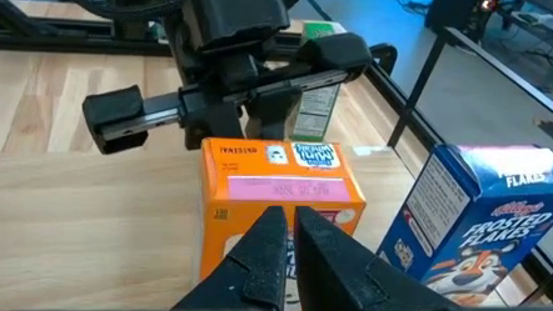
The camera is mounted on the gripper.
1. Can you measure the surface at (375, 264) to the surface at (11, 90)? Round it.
52 cm
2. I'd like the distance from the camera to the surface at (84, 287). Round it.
Depth: 25 cm.
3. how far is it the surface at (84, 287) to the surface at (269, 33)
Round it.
approx 19 cm
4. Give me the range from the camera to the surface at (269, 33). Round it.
Approximately 23 cm.
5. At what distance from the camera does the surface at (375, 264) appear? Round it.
It's 7 cm away.
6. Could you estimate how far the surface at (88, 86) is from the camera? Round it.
I'd say 50 cm.
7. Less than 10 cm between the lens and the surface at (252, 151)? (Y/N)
N
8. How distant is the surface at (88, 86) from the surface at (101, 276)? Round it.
~32 cm
